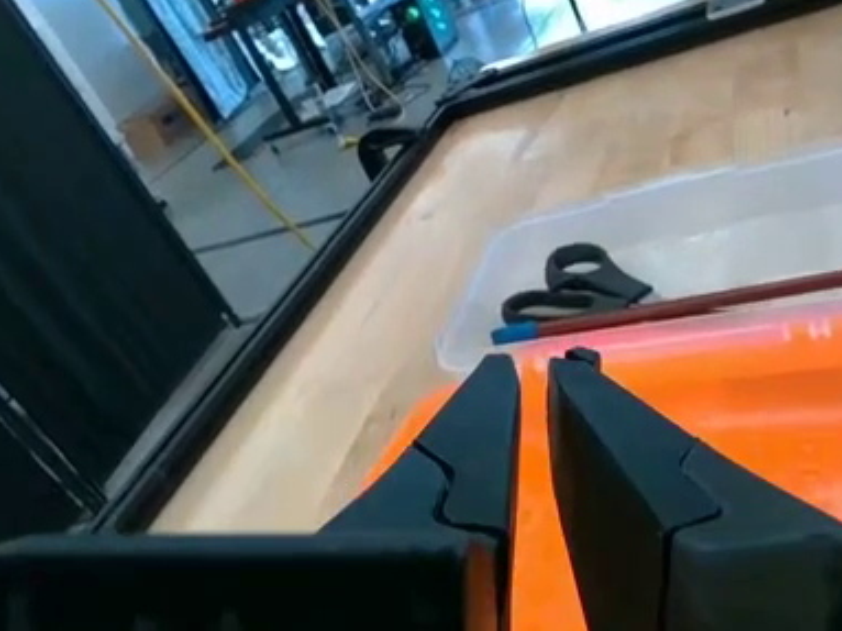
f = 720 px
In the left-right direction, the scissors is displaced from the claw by 6 cm right.
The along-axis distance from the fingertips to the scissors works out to 25 cm.
